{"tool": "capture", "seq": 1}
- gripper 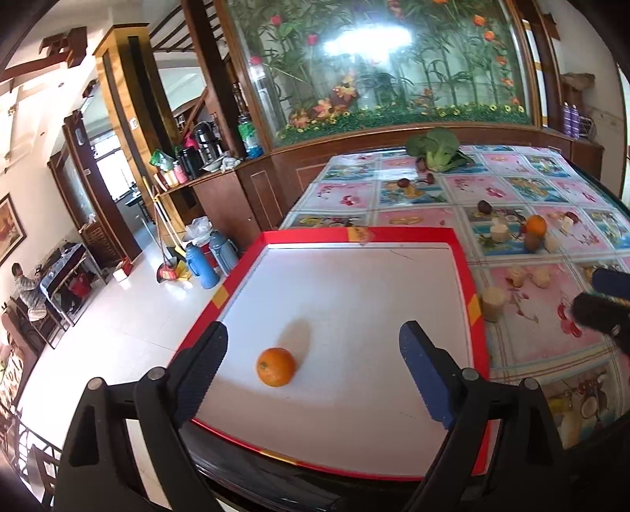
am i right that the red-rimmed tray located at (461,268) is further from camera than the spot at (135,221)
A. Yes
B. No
B
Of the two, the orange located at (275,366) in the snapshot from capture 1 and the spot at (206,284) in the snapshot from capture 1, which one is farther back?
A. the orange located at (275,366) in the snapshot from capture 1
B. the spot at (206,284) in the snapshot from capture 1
B
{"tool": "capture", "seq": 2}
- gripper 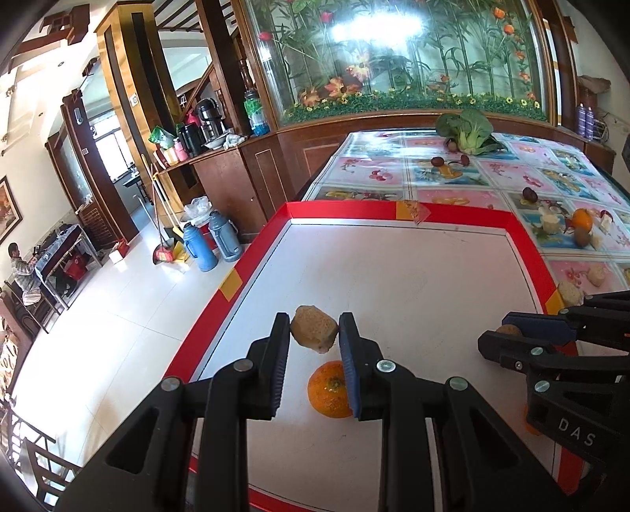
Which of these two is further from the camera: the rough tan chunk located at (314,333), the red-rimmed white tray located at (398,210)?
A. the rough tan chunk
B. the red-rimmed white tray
B
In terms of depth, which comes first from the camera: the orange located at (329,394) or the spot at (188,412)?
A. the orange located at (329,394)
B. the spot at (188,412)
B
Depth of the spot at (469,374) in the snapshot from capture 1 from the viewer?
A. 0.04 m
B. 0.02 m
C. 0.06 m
C
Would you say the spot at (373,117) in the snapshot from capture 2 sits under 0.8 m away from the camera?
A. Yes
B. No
B
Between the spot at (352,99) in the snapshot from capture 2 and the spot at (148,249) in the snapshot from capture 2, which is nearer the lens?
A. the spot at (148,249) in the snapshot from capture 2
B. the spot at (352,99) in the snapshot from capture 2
B
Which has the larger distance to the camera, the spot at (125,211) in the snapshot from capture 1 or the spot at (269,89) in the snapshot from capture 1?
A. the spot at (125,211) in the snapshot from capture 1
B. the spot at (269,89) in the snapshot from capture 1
A
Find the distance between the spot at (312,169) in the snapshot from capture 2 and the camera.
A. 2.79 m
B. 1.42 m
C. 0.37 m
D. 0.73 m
B
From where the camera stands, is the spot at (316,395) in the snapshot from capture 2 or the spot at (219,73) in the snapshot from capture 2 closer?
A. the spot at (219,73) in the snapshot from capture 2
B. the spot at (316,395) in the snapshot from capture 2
B
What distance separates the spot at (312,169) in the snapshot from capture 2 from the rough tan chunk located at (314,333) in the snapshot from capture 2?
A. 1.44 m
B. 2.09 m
A
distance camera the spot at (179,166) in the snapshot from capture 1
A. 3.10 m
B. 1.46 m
B
